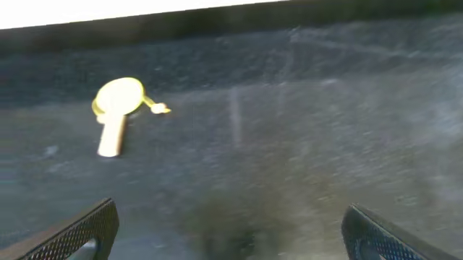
Operator: distance from camera to the wooden handle (centimetres)? Return JSON.
Robot: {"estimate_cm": 26.1}
Operator: Give me the side offset to the wooden handle, measured from the fingertips. Answer in centimetres. Return JSON. Use signs: + is left.
Robot: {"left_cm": 13.1}
